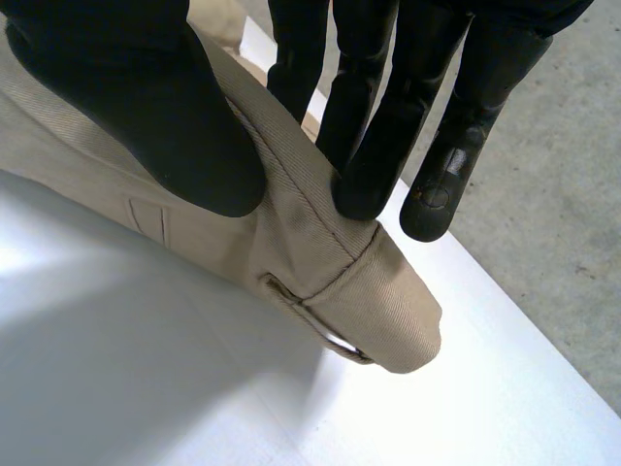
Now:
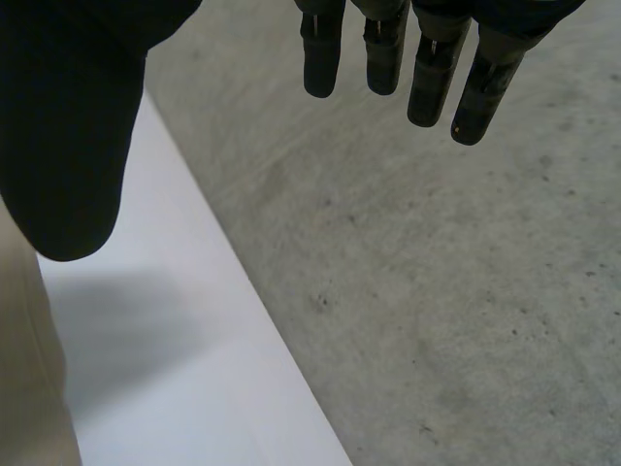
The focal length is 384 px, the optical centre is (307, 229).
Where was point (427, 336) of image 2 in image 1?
[571, 192]
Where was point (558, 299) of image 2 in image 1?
out of view
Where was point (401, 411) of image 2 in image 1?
[555, 258]
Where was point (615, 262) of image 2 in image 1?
out of view
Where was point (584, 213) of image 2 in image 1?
out of view
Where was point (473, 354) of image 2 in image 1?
[619, 198]
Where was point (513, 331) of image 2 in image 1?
out of view
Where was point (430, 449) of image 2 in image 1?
[587, 284]
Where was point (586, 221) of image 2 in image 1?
out of view
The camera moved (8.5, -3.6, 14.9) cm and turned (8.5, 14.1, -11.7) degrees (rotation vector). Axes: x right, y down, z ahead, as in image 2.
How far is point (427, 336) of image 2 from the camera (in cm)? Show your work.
Match in image 1: (571, 192)
Lens distortion: small
Without the rotation = (571, 192) rotated by (-8.5, -14.1, 11.7) degrees = (448, 289)
Parallax in y = 289 - 336 = -47 px
Pixels from centre = 289 - 229 = 60 px
Depth = (focal length × move down - pixels from centre × move ahead) / parallax = (384 × (-3.6) - 60 × 14.9) / (-47) = (-1382.4 - 894) / (-47) = -2276.4 / (-47) = 48.4 cm
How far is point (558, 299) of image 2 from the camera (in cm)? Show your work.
Match in image 1: out of view, so can't triangulate
Depth by eye ≈ 44.6 cm
